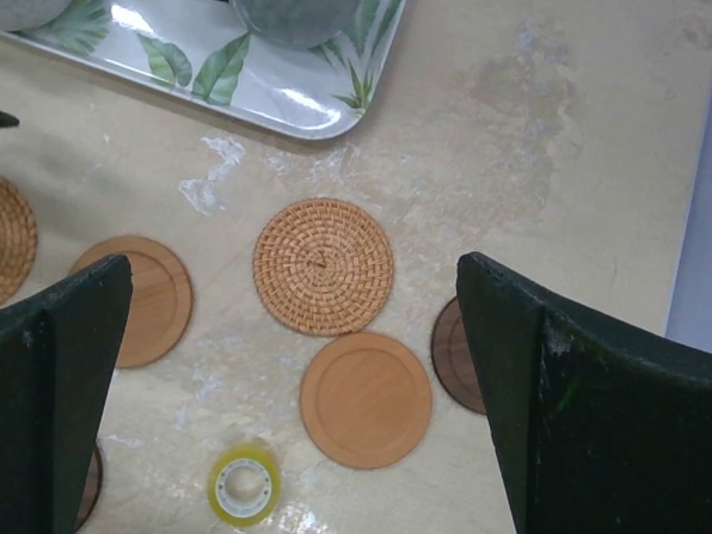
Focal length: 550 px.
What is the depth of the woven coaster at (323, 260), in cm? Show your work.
True size ≈ 9.9 cm
Edges: (253, 267), (392, 267)
Size in pixels = 392 - 253 = 139 px
Depth = focal length · true size / size in pixels = 550 · 9.9 / 139 = 39.2 cm
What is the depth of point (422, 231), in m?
0.41
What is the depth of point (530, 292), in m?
0.11
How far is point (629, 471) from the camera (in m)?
0.07
